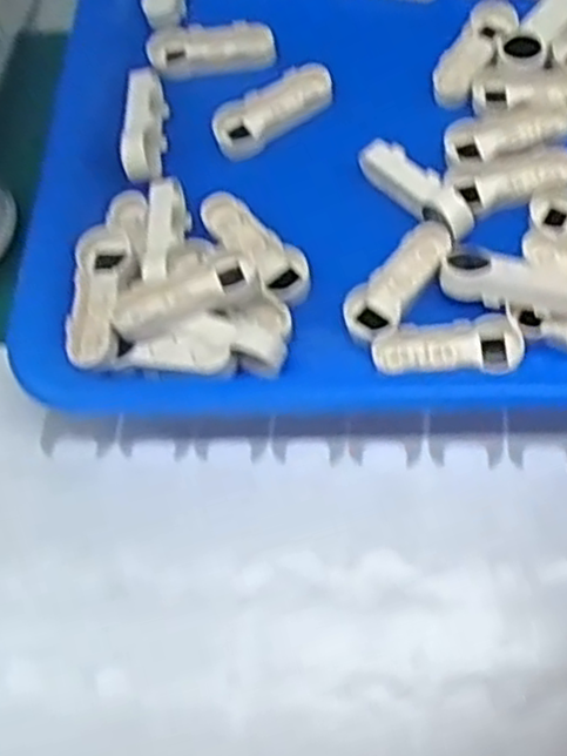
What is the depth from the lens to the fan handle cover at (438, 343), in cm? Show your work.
Edge pixels: (370, 345), (525, 344)
Real size parallel to the image plane ≈ 5.3 cm
Size in pixels = sqrt((525 - 370)^2 + (345 - 344)^2) = 155 px
Focal length ≈ 850 px
Distance = focal length * real size / size in pixels = 850 * 5.3 / 155 = 29.1 cm
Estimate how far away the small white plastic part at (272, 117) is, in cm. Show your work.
Edge pixels: (216, 141), (332, 80)
Real size parallel to the image plane ≈ 5.1 cm
Size in pixels = sqrt((332 - 216)^2 + (141 - 80)^2) = 131 px
Distance = focal length * real size / size in pixels = 850 * 5.1 / 131 = 33.1 cm
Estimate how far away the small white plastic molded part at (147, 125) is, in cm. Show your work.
Edge pixels: (150, 68), (138, 183)
Real size parallel to the image plane ≈ 4.4 cm
Size in pixels = sqrt((150 - 138)^2 + (183 - 68)^2) = 116 px
Distance = focal length * real size / size in pixels = 850 * 4.4 / 116 = 32.2 cm
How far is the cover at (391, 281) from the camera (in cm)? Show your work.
Edge pixels: (448, 231), (349, 333)
Real size parallel to the image plane ≈ 5.1 cm
Size in pixels = sqrt((448 - 349)^2 + (333 - 231)^2) = 142 px
Distance = focal length * real size / size in pixels = 850 * 5.1 / 142 = 30.5 cm
